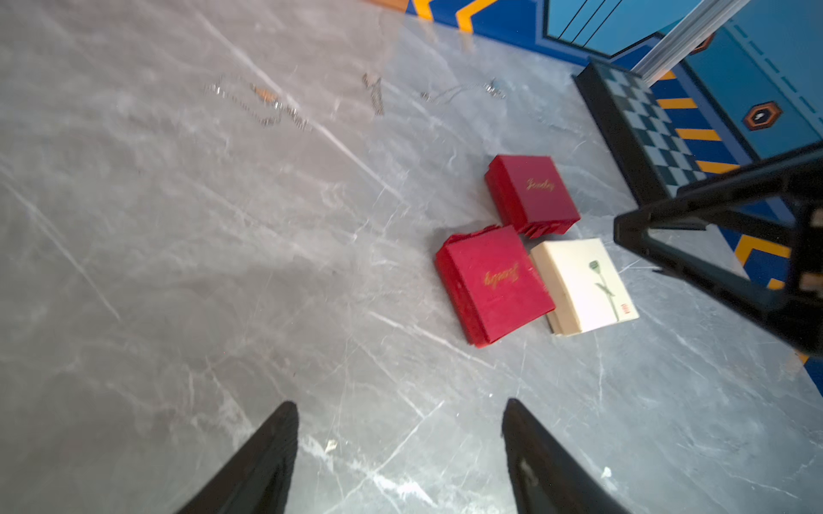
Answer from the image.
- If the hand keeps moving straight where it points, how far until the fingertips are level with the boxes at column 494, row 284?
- 15.2 centimetres
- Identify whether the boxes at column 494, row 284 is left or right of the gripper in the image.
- right
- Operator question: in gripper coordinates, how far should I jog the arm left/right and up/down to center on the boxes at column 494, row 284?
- 8.0 centimetres right and 5.0 centimetres down
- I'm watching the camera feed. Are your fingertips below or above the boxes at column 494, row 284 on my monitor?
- below
